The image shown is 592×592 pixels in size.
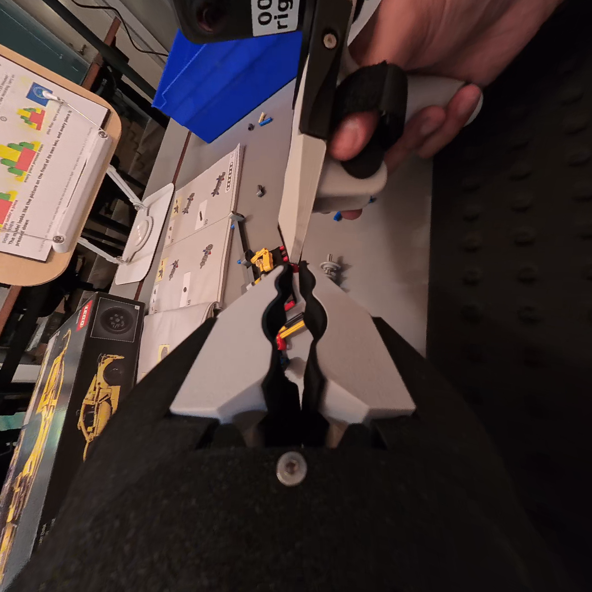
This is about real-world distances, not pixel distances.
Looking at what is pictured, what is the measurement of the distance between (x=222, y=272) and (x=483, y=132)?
28.4cm

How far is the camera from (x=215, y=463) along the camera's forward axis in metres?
0.050

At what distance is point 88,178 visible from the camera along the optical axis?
0.390m

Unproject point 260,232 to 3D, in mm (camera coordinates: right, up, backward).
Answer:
(-45, 79, -311)

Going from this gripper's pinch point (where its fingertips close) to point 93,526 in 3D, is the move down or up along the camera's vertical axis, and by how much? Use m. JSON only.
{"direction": "down", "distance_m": 0.054}

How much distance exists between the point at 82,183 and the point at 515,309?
21.49 inches

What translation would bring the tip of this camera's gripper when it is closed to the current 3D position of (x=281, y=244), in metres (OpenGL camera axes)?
(-0.017, 0.045, -0.131)

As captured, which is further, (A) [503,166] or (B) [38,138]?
(B) [38,138]

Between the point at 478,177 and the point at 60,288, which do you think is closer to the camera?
the point at 478,177

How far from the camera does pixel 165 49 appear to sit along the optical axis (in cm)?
395.7

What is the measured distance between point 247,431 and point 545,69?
0.262 m

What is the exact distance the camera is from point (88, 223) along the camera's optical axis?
247.8 cm

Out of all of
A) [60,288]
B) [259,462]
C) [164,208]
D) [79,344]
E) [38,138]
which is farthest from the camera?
[60,288]

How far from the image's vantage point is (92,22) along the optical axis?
3229 millimetres

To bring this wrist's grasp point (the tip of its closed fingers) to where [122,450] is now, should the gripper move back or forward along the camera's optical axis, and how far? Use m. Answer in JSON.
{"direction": "back", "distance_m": 0.097}

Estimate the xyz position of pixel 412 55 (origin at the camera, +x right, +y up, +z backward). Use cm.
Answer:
(6.0, 12.3, -12.7)

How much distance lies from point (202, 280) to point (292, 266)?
0.237m

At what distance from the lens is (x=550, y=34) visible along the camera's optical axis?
16.0 cm

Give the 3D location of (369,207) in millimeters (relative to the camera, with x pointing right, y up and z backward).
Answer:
(67, 81, -227)

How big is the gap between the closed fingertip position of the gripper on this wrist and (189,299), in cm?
25.4

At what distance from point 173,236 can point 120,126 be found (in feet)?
0.706

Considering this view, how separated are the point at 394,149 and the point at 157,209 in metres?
0.535

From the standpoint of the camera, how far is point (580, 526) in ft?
0.325

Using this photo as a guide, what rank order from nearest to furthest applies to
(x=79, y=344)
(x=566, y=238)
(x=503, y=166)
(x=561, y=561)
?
(x=561, y=561) < (x=566, y=238) < (x=503, y=166) < (x=79, y=344)

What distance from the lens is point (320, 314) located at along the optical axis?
10.0 cm

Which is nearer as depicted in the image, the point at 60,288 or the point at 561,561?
the point at 561,561

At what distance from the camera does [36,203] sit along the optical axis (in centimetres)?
36.9
